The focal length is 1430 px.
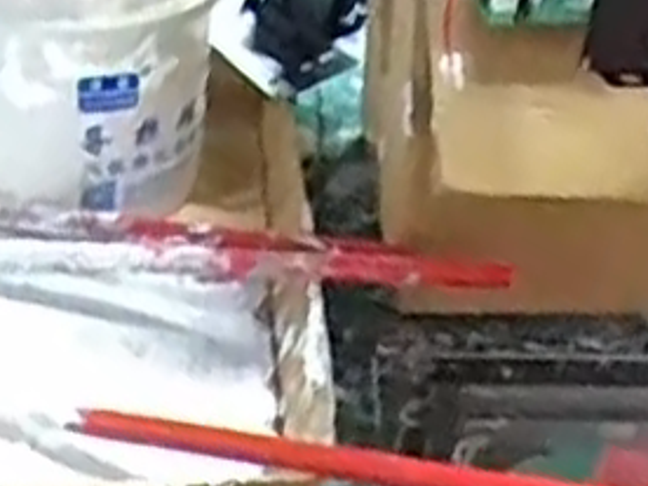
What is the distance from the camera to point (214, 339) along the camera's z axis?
1.869 ft

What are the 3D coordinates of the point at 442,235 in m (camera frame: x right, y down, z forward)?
(0.044, -0.003, 0.540)

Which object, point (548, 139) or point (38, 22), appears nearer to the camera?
point (548, 139)

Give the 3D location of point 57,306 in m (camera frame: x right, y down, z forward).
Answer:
(-0.111, 0.026, 0.594)

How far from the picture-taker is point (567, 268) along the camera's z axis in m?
0.555

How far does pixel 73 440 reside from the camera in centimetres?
50.7

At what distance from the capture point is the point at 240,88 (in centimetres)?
70.4

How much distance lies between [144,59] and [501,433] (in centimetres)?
21.7

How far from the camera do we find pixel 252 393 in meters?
0.550

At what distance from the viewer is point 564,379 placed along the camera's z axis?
0.586m

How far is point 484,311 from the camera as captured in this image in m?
0.591

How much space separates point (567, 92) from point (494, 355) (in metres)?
0.130

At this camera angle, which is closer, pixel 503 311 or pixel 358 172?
pixel 503 311

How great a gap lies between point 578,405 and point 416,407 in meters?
0.067

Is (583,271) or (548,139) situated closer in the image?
(548,139)

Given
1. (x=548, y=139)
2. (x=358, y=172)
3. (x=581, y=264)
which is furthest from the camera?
(x=358, y=172)

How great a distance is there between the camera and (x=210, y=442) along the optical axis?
48.0 cm

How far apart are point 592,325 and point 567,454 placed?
0.230 ft

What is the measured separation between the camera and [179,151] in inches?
25.10

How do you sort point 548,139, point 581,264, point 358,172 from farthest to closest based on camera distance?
point 358,172, point 581,264, point 548,139

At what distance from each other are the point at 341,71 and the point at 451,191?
9.45 inches

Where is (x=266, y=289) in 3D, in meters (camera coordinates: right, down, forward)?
(-0.024, 0.019, 0.588)

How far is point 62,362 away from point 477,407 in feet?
0.573
